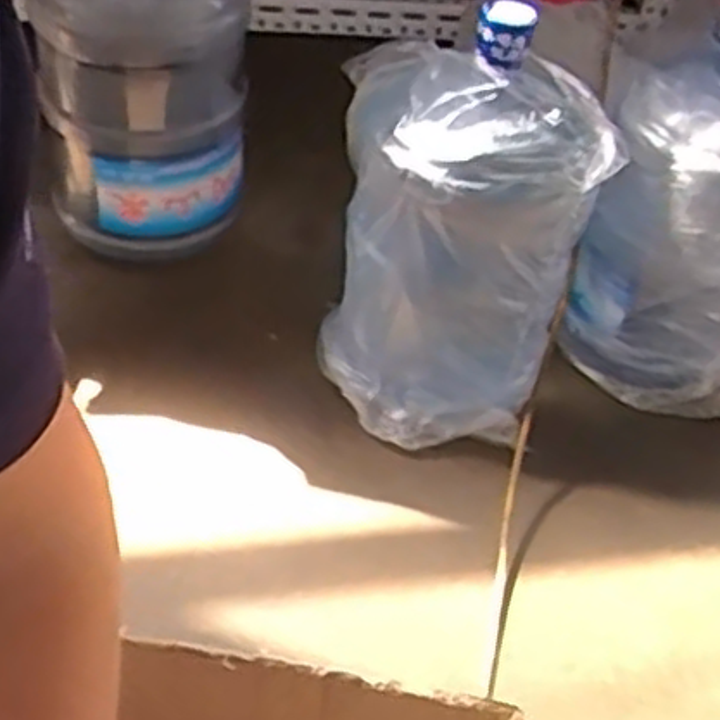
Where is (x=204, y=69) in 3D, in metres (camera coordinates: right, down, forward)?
(-0.180, -0.337, 1.252)

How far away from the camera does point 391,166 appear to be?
3.477 feet

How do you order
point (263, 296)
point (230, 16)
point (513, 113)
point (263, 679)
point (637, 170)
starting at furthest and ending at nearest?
1. point (263, 296)
2. point (230, 16)
3. point (637, 170)
4. point (513, 113)
5. point (263, 679)

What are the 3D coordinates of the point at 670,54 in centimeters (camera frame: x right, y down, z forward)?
(35.0, -34.4, 118.1)

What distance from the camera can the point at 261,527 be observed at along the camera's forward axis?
1.18 metres

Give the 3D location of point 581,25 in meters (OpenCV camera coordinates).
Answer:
(0.260, -0.394, 1.242)

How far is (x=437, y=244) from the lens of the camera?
1.08 metres

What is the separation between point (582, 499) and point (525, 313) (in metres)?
0.24

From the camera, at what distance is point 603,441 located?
4.075 ft

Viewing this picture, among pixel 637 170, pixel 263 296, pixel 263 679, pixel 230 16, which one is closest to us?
pixel 263 679

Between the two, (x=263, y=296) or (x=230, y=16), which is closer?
(x=230, y=16)

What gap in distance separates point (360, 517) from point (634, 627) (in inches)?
12.42

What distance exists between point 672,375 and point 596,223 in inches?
8.56

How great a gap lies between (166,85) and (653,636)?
80.5cm

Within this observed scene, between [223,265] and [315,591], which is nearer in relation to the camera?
[315,591]

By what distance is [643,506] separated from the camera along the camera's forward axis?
3.945ft

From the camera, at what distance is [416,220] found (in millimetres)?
1076

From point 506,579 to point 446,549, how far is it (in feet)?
0.24

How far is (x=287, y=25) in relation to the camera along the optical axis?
4.611 ft

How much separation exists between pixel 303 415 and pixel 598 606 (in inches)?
16.95

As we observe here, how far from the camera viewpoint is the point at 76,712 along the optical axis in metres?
0.31

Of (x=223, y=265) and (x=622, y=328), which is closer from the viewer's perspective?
(x=622, y=328)

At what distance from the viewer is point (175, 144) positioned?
132.4 centimetres
